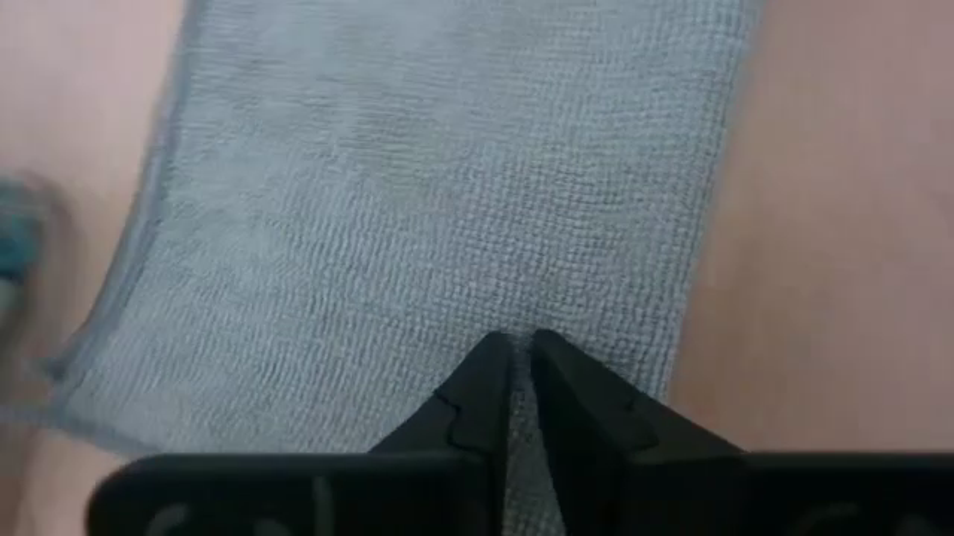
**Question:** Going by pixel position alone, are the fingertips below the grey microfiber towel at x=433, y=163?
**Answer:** yes

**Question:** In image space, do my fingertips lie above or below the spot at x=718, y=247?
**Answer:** below

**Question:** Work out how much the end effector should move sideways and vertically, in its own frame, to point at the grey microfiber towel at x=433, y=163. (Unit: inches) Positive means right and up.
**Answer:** [-0.8, 1.6]

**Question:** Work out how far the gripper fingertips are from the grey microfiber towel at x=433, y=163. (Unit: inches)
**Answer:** 1.9

